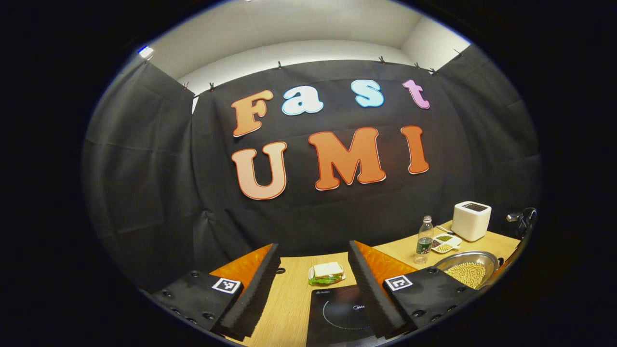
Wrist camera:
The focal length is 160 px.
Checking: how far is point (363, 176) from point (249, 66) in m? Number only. 2.278
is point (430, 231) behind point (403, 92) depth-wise no
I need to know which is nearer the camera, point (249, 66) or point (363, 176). point (363, 176)
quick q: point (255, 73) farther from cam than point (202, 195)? yes
